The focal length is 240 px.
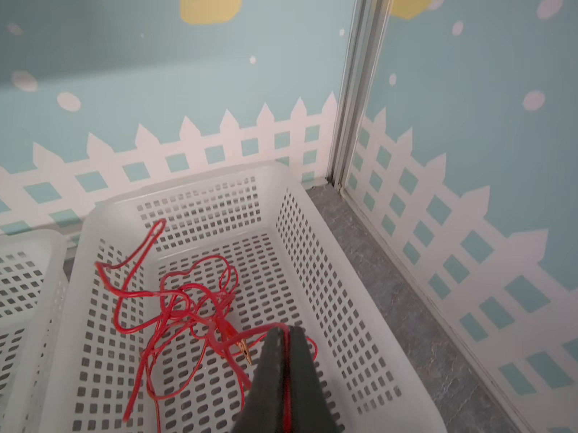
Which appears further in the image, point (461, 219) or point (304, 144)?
point (304, 144)

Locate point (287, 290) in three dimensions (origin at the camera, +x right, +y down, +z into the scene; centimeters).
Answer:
(-0.3, 9.6, 34.1)

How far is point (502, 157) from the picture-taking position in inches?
9.69

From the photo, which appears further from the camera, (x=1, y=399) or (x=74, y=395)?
(x=1, y=399)

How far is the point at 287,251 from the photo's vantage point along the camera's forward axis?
36.4 cm

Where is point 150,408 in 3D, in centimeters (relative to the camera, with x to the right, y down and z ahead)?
(-13.9, 18.0, 25.0)

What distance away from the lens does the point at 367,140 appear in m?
0.433

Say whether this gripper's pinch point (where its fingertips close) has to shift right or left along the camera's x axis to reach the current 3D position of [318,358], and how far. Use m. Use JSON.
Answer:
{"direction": "right", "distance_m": 0.036}

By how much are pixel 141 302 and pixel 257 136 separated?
28.2cm

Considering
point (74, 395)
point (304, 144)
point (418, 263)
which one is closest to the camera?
point (74, 395)

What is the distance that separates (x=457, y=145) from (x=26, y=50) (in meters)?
0.478

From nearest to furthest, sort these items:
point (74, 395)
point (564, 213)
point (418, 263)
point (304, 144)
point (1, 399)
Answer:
point (74, 395), point (564, 213), point (1, 399), point (418, 263), point (304, 144)

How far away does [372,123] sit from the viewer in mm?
409

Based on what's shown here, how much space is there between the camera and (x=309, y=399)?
0.190 feet

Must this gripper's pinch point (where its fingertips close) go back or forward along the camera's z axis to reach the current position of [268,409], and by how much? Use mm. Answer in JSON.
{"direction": "back", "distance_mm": 40}

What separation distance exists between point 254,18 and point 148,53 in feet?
0.445

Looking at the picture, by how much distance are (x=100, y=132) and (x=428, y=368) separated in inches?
19.47

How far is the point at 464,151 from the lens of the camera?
0.280 m

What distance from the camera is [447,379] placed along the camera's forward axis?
0.288 m

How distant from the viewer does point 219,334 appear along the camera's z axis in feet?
0.987

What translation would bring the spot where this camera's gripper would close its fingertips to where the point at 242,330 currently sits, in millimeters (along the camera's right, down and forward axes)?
(-56, 85, 210)

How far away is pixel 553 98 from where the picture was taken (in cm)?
20.1

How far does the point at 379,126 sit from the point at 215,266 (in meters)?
0.332

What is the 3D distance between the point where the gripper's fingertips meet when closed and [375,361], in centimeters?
16.6

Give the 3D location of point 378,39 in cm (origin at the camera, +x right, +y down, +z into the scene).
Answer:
(12.9, -23.8, 34.0)

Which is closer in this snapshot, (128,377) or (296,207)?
(128,377)

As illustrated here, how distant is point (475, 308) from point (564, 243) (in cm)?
13.5
